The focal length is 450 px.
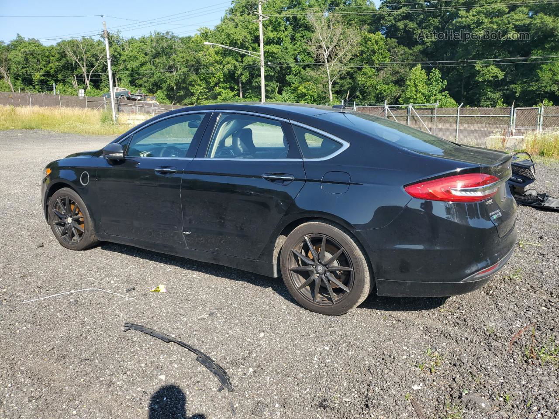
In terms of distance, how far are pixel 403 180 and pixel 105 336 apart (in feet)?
7.95

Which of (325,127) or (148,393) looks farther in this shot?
(325,127)

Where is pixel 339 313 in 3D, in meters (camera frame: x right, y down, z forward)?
(0.47, 0.81, 3.46)

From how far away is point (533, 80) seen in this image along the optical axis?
5516 cm

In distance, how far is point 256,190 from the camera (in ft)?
12.0

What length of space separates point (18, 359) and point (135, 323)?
0.80 m

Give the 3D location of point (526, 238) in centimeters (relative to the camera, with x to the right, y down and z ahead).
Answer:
(291, 34, 524)

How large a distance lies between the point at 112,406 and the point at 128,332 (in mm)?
856

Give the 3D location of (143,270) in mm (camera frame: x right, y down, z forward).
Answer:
(-1397, 628, 4566)

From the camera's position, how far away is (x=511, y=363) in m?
2.82

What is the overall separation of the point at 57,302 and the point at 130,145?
1.70 metres

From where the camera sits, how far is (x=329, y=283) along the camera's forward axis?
11.3 feet

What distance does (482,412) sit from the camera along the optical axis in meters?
2.39

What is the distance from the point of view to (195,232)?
405 cm

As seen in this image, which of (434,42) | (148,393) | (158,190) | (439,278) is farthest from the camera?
(434,42)

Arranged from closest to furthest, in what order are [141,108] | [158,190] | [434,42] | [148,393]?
[148,393]
[158,190]
[141,108]
[434,42]

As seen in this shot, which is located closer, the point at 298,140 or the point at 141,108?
the point at 298,140

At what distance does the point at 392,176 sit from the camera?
3.14 m

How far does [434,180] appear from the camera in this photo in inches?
118

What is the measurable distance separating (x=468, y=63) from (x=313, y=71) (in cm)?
2212

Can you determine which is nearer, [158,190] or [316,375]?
[316,375]

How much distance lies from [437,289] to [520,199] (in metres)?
4.47

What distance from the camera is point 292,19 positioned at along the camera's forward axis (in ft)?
223
